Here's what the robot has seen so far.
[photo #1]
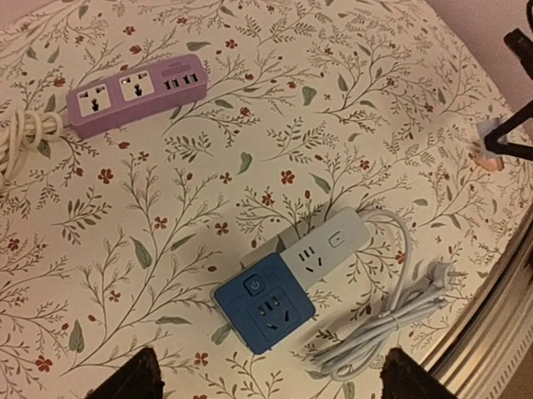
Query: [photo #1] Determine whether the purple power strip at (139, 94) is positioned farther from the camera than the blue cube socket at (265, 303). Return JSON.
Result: {"result": true}
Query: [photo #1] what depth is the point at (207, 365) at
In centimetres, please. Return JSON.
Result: {"result_cm": 28.1}
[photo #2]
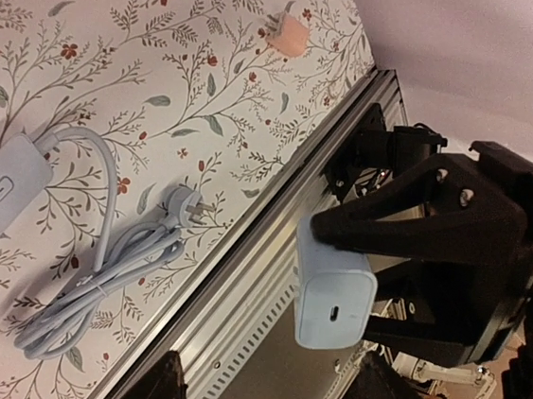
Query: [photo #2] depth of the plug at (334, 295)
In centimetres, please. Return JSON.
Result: {"result_cm": 10.7}
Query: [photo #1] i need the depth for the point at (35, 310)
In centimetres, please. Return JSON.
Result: {"result_cm": 25.4}
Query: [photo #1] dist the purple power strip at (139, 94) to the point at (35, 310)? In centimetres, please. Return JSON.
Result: {"result_cm": 25.1}
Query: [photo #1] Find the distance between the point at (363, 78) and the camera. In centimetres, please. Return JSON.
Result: {"result_cm": 43.3}
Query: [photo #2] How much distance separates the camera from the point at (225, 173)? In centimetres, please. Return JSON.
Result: {"result_cm": 34.2}
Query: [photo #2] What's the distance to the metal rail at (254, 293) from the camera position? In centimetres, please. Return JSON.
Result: {"result_cm": 40.2}
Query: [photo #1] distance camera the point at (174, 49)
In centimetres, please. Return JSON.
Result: {"result_cm": 37.5}
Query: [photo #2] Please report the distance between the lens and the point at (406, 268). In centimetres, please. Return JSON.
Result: {"result_cm": 16.0}
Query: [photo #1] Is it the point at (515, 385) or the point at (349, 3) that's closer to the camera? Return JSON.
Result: {"result": "point at (515, 385)"}
